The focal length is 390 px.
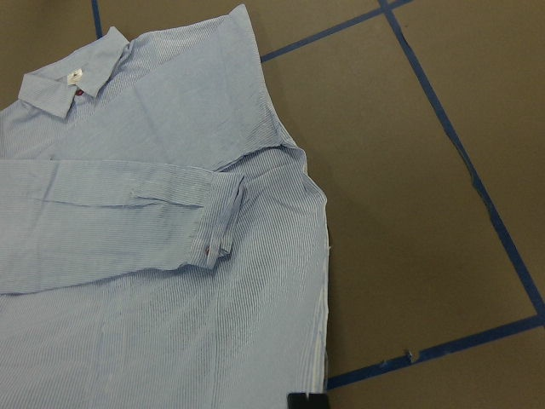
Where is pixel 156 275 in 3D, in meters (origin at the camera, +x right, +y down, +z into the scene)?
(-0.137, 0.085, 0.461)

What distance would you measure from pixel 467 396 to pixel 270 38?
468mm

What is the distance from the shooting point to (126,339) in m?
0.445

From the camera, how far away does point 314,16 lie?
524 mm

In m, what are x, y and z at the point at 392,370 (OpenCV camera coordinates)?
(0.113, 0.159, 0.374)

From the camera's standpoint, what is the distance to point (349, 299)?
1.319ft

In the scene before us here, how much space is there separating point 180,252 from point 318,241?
16.3cm

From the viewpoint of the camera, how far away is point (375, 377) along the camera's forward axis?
0.375 m

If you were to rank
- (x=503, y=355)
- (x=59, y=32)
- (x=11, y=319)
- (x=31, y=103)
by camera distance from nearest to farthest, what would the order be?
(x=503, y=355) < (x=11, y=319) < (x=31, y=103) < (x=59, y=32)

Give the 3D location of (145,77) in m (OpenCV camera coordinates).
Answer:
(-0.181, -0.176, 0.555)

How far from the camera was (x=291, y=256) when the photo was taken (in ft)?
1.401

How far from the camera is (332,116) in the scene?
1.548 feet

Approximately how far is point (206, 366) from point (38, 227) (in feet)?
0.972

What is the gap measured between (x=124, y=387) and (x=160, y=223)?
7.26 inches

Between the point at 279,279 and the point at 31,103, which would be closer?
the point at 279,279

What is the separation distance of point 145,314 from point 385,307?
26.5 cm

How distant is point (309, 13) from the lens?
0.527 m

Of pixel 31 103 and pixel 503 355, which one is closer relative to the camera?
pixel 503 355

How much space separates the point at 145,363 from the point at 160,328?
0.039 m

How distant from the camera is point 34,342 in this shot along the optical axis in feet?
1.542

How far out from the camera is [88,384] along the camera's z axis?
438 mm

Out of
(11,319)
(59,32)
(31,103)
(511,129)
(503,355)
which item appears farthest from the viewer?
(59,32)

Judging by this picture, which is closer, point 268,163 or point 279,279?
point 279,279
